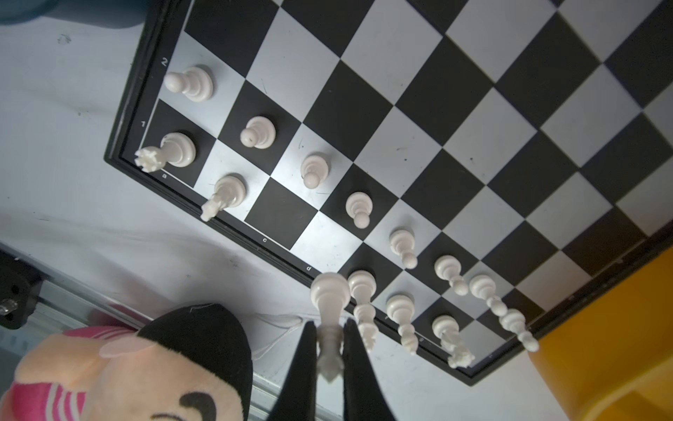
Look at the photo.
Depth comparison of the spot at <605, 13> and the spot at <75, 301>: the farther is the spot at <75, 301>.
Depth comparison of the spot at <439, 99> and the spot at <364, 300>: the farther is the spot at <364, 300>.
The estimated depth of the spot at <137, 17> from the camera is one hundred sixteen millimetres.
The camera sees the spot at <359, 59> at a depth of one hundred nineteen millimetres.
Along the camera's viewing axis, the spot at <264, 131> is one hundred twenty-five millimetres out.
As the crow flies, the spot at <439, 99> to the spot at <75, 301> is three hundred twenty-nine millimetres.
A string stretched from the spot at <605, 13> to the spot at <359, 59> would measure one hundred fifteen millimetres.
